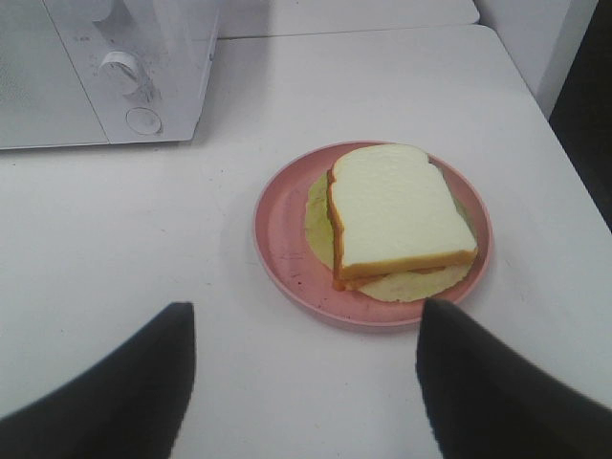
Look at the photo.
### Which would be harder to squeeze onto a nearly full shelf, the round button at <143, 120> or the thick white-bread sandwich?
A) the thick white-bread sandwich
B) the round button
A)

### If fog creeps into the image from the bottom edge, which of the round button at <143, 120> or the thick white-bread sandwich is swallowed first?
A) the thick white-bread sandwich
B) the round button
A)

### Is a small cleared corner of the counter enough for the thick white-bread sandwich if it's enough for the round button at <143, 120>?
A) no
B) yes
A)

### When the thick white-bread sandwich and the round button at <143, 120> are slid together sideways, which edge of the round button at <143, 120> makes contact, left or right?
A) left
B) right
B)

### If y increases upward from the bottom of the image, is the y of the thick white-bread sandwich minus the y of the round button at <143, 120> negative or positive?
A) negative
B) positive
A)

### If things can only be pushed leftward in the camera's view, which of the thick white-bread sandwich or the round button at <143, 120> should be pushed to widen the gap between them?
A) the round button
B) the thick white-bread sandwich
A)

